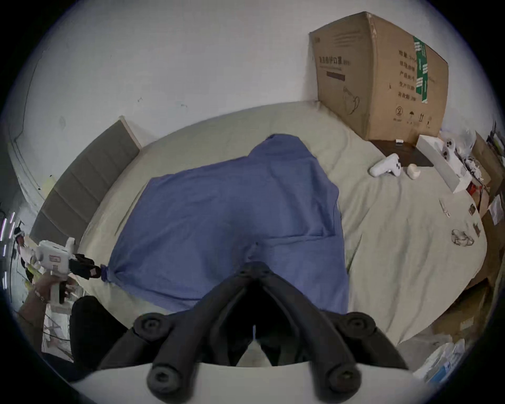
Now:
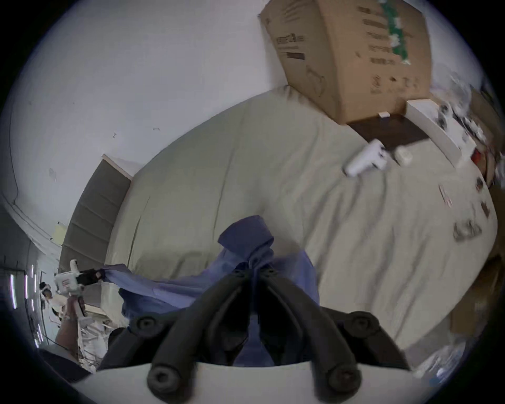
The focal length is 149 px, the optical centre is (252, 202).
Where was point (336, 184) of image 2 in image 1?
[362, 179]
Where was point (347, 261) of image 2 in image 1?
[376, 238]
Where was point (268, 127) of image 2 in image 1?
[301, 127]
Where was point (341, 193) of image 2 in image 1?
[367, 186]
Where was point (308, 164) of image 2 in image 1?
[339, 161]
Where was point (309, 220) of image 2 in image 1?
[342, 201]
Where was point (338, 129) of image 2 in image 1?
[362, 142]
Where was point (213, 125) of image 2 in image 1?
[243, 116]
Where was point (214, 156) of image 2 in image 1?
[245, 139]
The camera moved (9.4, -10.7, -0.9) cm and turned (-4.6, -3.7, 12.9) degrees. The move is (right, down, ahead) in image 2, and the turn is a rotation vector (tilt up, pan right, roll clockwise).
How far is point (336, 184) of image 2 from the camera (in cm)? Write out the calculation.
Same point in image 1: (362, 179)
Lens distortion: too large to triangulate
Estimated depth ≈ 29.6 cm
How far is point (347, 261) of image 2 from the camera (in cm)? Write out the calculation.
Same point in image 1: (376, 238)
Lens distortion: too large to triangulate
Estimated depth ≈ 21.3 cm
